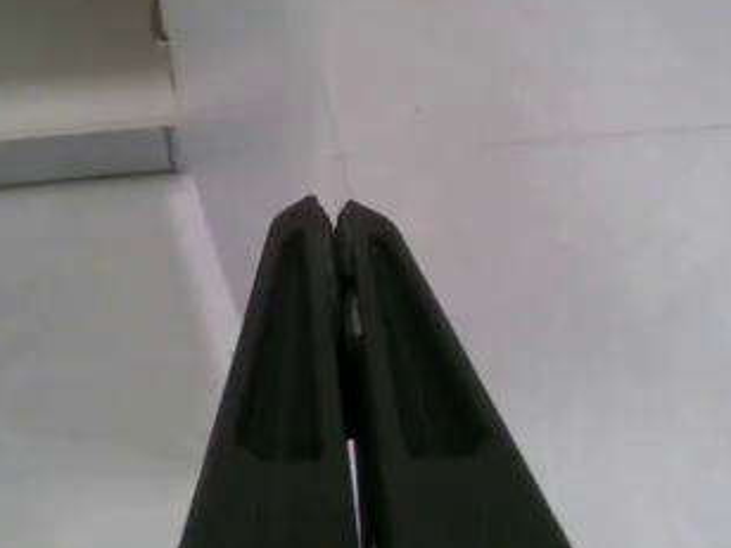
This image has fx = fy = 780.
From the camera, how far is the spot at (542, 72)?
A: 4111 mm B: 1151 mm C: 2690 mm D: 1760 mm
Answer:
B
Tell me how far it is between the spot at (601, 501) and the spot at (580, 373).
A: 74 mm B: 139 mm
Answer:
B
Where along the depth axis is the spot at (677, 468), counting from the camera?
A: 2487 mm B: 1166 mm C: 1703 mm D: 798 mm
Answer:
D
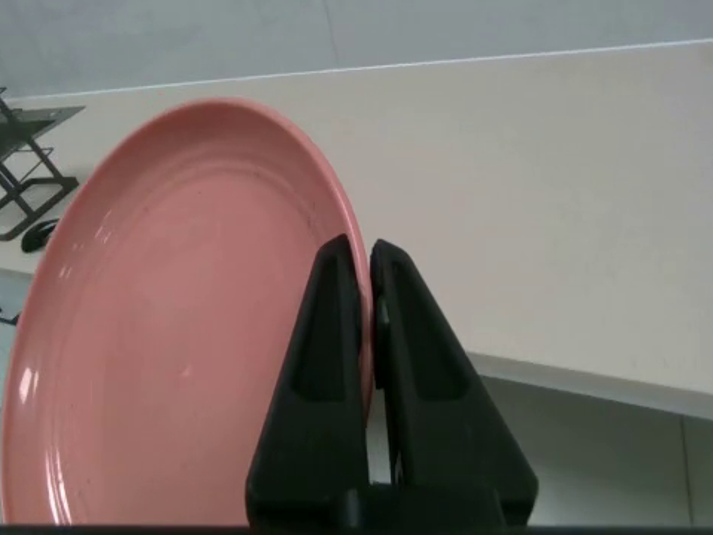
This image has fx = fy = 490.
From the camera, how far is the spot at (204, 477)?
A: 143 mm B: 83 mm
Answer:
A
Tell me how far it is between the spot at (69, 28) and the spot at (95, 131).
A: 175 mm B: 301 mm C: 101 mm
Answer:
B
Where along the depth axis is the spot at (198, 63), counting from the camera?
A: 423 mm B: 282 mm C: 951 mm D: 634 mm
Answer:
C
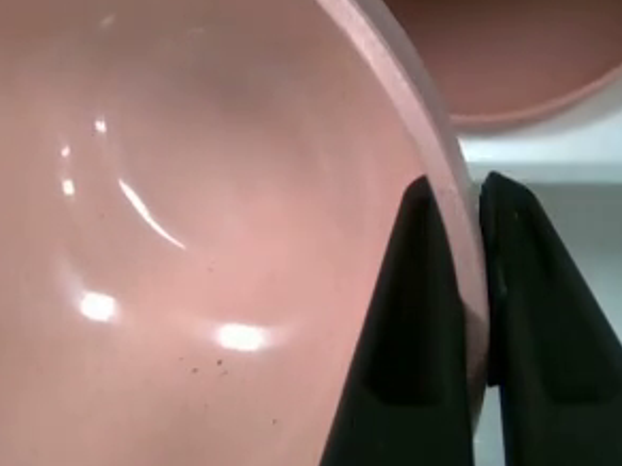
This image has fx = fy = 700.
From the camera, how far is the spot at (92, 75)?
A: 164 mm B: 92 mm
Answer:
A
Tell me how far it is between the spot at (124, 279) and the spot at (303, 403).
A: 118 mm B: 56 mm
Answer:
B
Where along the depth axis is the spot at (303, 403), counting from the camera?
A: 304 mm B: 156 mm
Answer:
B
